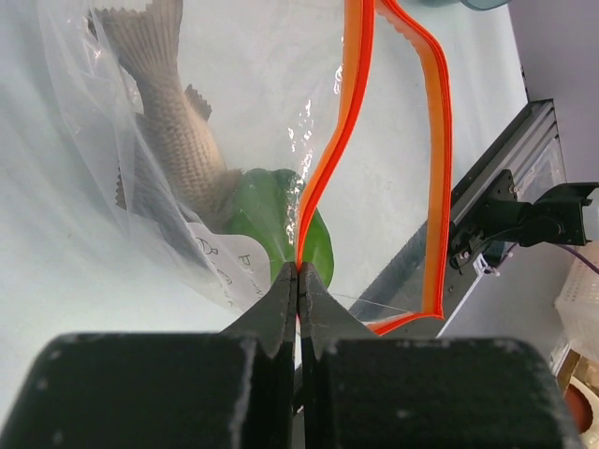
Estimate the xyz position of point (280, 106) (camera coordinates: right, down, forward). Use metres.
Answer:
(-0.023, -0.122, 0.367)

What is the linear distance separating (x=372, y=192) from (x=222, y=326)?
9.14 inches

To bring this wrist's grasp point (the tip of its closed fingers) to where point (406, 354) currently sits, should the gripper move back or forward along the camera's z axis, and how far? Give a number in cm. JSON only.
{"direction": "back", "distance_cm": 11.6}

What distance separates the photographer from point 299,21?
0.365 meters

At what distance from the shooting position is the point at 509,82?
610mm

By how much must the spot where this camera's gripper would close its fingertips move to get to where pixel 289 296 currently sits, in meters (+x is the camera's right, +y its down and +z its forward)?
(-0.002, 0.002, -0.043)

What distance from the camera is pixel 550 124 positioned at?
0.703 meters

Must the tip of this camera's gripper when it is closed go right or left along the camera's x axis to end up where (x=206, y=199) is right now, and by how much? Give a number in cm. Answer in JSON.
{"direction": "left", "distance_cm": 6.4}

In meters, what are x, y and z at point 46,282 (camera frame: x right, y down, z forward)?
(-0.182, 0.039, 0.257)

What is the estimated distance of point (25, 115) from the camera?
0.792 ft

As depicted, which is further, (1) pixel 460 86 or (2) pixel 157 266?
(1) pixel 460 86

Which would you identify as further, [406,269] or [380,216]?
[406,269]

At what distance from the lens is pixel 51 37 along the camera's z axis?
245mm

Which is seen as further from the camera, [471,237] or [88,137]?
[471,237]

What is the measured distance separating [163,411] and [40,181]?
11.07 inches

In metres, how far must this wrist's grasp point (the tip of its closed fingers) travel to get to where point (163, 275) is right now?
0.195

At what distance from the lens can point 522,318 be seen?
71.8 cm

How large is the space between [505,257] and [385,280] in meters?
0.300

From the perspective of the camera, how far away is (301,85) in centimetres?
38.0

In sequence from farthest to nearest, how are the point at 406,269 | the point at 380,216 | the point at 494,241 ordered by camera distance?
the point at 494,241 → the point at 406,269 → the point at 380,216

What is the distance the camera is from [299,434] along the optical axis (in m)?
0.081

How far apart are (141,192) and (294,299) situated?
20.3 cm

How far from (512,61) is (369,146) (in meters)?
0.379

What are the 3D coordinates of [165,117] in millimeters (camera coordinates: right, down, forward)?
(-89, -71, 235)

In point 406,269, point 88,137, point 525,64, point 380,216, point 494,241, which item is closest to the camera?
point 88,137

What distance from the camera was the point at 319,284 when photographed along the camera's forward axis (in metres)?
0.118

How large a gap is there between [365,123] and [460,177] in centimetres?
21.4
